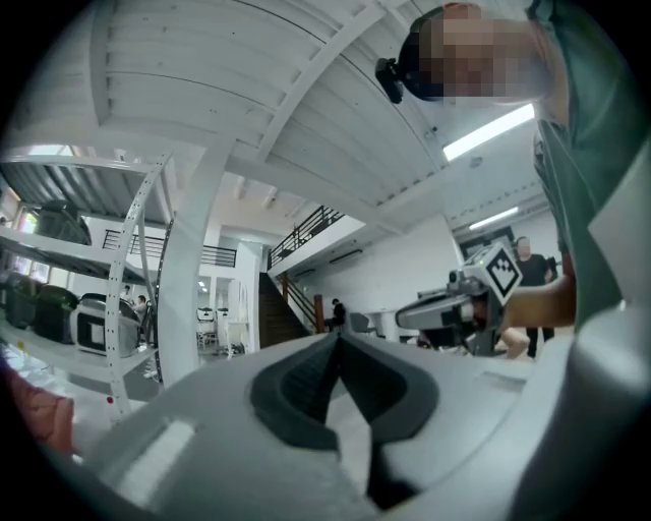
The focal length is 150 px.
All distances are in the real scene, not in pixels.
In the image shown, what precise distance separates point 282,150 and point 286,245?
540.0 cm

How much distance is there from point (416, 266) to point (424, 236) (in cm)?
70.3

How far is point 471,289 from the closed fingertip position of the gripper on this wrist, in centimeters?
18.7

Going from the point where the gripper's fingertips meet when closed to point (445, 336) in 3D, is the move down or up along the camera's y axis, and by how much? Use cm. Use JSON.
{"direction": "down", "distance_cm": 6.5}

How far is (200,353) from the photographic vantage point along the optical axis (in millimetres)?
2454

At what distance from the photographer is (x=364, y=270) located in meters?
4.342

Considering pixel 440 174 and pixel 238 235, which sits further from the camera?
pixel 238 235

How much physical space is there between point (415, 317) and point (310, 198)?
205.0 centimetres

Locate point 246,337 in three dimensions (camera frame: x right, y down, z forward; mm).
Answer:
(-1823, 1667, 2801)

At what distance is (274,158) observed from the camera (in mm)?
1488

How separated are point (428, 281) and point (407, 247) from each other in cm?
94.1

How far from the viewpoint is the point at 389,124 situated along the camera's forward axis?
123.5 centimetres

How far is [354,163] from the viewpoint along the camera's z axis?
1.742m

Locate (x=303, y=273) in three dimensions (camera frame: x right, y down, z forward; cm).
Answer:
(-116.8, 57.6, 610.2)

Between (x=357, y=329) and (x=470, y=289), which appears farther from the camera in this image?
(x=357, y=329)

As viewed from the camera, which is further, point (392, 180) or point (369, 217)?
point (369, 217)

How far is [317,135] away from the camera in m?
1.347

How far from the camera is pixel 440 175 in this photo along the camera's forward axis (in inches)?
70.90

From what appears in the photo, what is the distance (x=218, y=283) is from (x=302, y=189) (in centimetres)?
674.8

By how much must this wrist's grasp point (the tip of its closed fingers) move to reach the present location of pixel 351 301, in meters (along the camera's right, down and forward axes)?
(0.563, 1.243, 4.415)

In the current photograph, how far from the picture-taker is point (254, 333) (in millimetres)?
2527

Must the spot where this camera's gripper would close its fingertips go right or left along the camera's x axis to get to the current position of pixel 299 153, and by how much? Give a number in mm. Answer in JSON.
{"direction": "left", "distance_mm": 383}

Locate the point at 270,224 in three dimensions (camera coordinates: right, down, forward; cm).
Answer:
(-324.8, -180.4, 753.9)

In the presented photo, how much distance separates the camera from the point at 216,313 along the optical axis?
183.09 inches

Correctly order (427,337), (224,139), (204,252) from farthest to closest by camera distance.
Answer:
1. (204,252)
2. (224,139)
3. (427,337)

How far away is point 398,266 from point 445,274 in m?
1.108

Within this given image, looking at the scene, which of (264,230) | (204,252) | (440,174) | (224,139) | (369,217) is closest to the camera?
(224,139)
